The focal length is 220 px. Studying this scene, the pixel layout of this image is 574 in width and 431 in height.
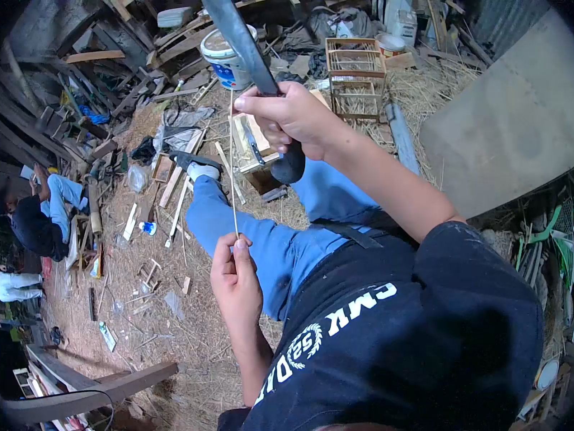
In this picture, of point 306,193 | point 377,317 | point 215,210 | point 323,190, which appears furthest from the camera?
point 215,210

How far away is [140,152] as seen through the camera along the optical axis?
107.1 centimetres

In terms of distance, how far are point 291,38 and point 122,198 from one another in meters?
1.53

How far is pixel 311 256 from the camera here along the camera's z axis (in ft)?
1.41

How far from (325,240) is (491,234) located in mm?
992

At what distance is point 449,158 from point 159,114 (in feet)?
5.49

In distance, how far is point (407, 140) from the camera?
0.83 m

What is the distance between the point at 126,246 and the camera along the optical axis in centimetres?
107.9

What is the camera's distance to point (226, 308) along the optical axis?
25.9 cm

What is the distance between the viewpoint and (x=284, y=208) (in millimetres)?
912

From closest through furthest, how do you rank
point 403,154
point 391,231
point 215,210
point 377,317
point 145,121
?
point 377,317
point 391,231
point 215,210
point 403,154
point 145,121

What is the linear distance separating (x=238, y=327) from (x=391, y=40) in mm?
1470

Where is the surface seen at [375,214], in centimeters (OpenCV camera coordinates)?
(17.7, -0.2, 41.9)

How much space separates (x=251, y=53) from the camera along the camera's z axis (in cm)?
20.6

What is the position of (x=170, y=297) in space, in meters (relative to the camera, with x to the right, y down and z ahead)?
(-0.581, 0.403, 0.929)

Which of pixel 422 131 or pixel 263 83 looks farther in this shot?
pixel 422 131

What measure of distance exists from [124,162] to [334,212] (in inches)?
52.36

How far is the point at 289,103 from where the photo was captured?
8.76 inches

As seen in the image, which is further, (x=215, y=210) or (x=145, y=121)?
(x=145, y=121)

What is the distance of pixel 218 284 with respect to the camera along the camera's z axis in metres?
0.27

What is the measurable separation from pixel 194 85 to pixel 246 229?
1.24 meters

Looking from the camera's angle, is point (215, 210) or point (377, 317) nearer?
point (377, 317)

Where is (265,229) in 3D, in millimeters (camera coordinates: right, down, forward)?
(-55, 34, 548)
